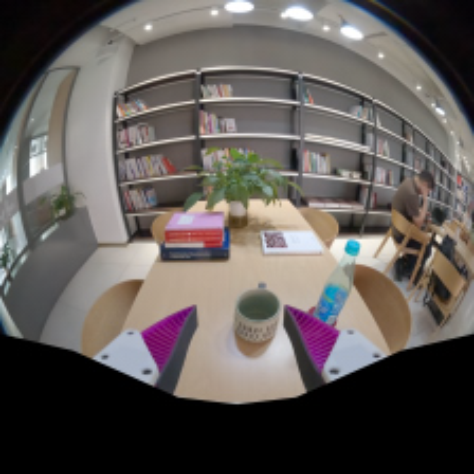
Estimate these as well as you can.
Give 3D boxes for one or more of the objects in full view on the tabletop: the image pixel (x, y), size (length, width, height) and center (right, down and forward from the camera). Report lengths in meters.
1. ceramic mug: [257, 312]; [0.104, 0.095, 0.091]; [0.045, 0.178, 0.381] m

